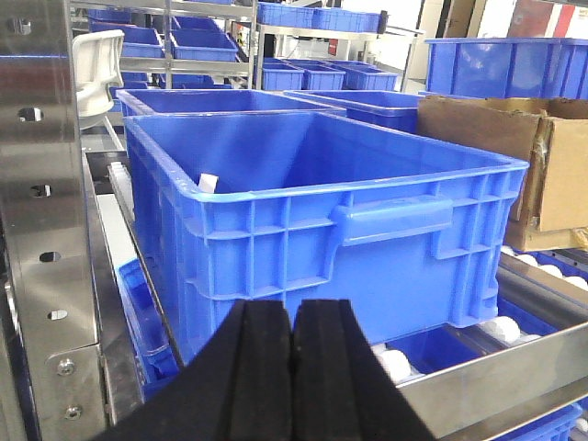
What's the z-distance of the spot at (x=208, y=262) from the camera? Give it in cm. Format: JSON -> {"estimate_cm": 31.0}
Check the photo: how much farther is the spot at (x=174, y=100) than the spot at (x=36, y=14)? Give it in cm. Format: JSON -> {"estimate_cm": 76.4}
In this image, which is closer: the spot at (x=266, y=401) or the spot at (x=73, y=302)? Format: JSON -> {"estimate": "spot at (x=266, y=401)"}
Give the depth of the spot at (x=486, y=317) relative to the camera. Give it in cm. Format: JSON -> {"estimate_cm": 46.6}
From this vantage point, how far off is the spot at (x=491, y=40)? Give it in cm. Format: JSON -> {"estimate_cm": 106.5}
